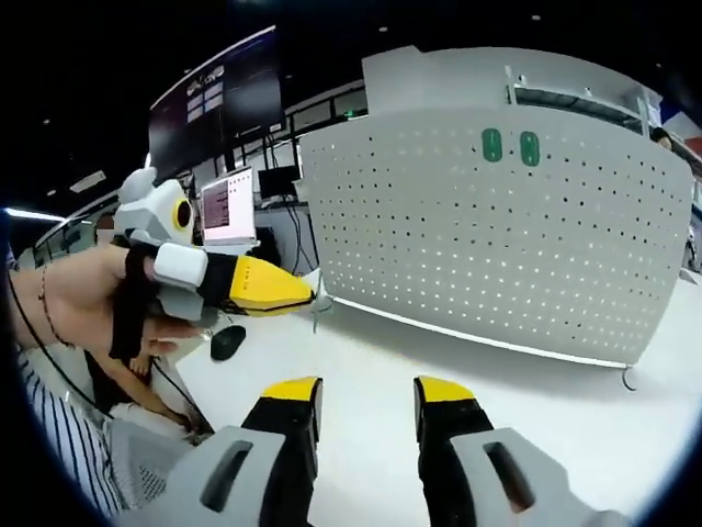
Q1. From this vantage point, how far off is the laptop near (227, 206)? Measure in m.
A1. 0.659

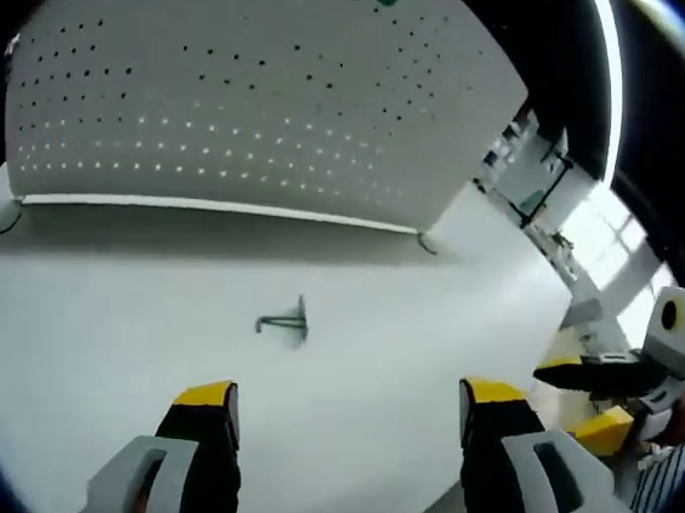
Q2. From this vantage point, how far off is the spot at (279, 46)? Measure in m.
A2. 0.176

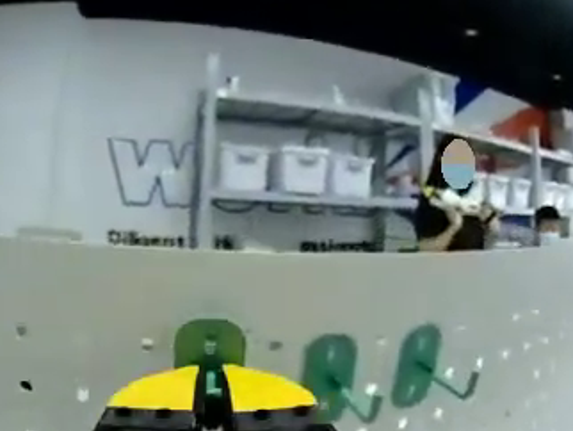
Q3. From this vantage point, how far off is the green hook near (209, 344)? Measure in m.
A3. 0.120

